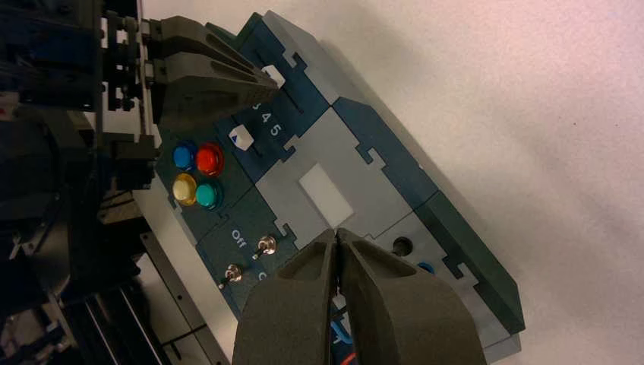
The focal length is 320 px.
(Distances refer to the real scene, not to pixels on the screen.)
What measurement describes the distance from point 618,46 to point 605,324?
208mm

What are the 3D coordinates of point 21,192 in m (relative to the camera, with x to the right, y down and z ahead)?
(-0.354, 0.014, 0.379)

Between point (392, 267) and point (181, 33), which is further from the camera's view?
point (181, 33)

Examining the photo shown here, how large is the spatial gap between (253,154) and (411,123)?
149mm

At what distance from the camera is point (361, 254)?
0.354 ft

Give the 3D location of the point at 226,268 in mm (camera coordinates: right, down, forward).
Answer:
(-91, 85, 313)

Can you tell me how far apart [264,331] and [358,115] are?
200 millimetres

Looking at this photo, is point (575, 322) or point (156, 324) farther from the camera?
point (156, 324)

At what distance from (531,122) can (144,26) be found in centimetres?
28.6

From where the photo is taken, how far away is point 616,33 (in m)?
0.229

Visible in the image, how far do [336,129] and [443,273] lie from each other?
0.126m

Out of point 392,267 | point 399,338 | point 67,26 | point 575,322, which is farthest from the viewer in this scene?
point 575,322

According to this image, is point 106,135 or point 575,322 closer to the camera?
point 106,135

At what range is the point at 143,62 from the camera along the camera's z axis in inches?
7.10

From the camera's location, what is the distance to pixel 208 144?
0.305 m

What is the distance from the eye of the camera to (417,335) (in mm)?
70

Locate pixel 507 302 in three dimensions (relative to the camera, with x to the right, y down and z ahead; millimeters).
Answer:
(120, 78, 206)

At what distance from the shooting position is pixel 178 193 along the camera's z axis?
32.1 cm

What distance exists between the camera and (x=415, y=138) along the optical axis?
0.301 meters

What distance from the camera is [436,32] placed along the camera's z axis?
284 millimetres

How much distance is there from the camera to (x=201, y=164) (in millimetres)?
303

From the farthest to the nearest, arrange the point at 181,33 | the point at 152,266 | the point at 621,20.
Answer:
1. the point at 152,266
2. the point at 621,20
3. the point at 181,33

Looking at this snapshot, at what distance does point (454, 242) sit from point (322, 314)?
168 mm
